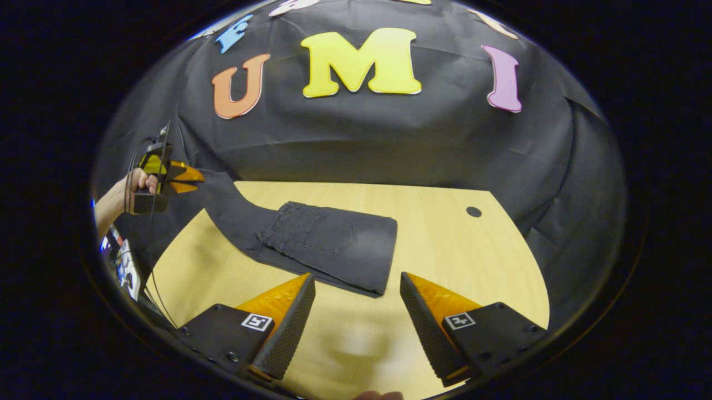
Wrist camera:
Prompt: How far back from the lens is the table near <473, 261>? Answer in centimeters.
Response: about 33.8 cm

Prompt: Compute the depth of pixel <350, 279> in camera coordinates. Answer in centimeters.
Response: about 31.2 cm

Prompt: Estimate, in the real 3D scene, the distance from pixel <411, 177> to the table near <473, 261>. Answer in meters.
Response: about 0.382 m

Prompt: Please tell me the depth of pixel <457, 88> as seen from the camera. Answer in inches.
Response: about 14.0 in

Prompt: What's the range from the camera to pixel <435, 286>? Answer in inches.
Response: about 4.5 in

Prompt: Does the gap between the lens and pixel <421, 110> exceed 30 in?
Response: no

